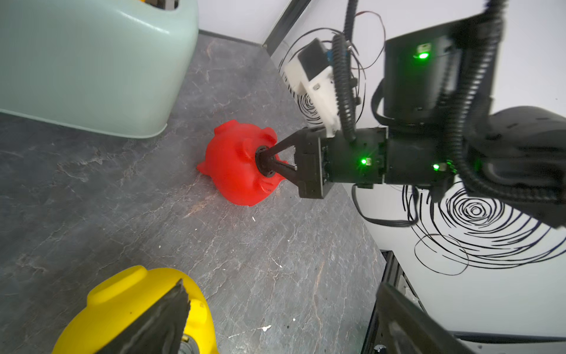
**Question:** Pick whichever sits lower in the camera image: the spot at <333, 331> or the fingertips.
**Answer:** the spot at <333, 331>

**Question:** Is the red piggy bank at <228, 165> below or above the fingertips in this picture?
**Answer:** above

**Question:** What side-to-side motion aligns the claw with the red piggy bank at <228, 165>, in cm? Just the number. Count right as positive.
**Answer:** -6.8

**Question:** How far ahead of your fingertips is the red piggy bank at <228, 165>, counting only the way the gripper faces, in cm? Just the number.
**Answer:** 17.5

